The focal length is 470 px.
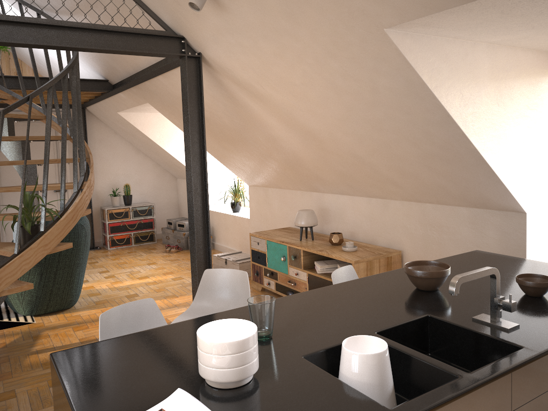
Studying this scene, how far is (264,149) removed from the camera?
4.98 m

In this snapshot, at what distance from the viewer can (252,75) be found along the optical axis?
368 centimetres

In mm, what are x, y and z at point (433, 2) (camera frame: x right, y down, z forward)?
(724, -826, 2148)

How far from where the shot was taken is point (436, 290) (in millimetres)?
2184

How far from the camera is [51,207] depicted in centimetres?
770

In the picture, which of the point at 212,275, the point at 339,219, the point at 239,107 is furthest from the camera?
the point at 339,219

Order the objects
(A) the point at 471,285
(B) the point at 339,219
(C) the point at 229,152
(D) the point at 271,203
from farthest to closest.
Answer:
1. (D) the point at 271,203
2. (C) the point at 229,152
3. (B) the point at 339,219
4. (A) the point at 471,285

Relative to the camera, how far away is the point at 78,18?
4601 millimetres

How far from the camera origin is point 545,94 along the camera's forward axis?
131 inches

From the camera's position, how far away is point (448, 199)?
12.2ft

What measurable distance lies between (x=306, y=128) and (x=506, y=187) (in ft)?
5.27

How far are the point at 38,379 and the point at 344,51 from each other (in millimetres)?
3104

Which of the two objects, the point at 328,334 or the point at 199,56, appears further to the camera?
the point at 199,56

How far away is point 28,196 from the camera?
149 inches

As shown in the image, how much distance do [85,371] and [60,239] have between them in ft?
8.13

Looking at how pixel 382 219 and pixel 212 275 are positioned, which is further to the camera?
pixel 382 219

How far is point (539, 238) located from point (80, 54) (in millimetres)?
5041

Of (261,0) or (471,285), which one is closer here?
(471,285)

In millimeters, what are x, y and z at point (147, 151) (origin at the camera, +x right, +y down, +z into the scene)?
(-2183, -580, 8178)

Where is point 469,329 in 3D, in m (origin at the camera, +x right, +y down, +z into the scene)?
(0.71, 0.52, 1.73)

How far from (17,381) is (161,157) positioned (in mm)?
4942

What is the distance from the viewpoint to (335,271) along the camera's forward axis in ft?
9.14

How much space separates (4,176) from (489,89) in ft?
23.1
